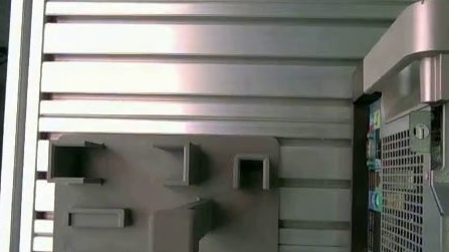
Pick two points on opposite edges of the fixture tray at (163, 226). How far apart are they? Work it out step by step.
Actual span ≈ 21.9 cm
Edges: (52, 242), (278, 242)
Span in the image = 278 − 52 = 226 px
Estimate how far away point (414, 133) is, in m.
0.229
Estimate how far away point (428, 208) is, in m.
0.229
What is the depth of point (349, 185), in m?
0.382
